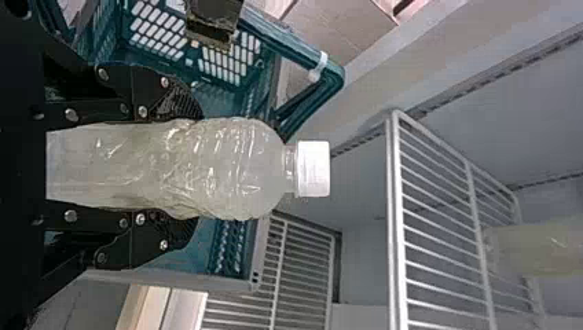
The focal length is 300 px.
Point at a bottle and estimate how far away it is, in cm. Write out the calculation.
Position in the image: (213, 168)
Opposite edges: (188, 120), (188, 217)
Apparent size = 217 - 120 = 97 px
Physical size ≈ 5.1 cm
Distance = focal length × physical size / apparent size = 300 × 5.1 / 97 = 15.8 cm
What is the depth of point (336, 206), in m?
0.67
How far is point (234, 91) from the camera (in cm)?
43.7
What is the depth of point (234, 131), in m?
0.15
